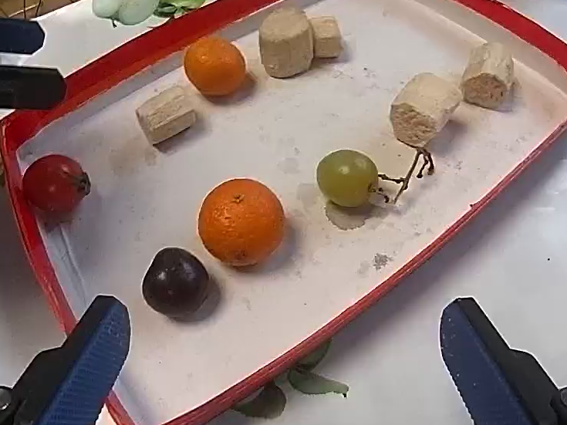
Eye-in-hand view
Side to side, the width of the green grape at (x=345, y=175) is about 1.1 inches.
The camera's distance to the chunk at (x=430, y=99) comes out to 8.8 inches.
By my estimate, the cherry tomato at (x=53, y=185) is 8.5 inches from the camera.
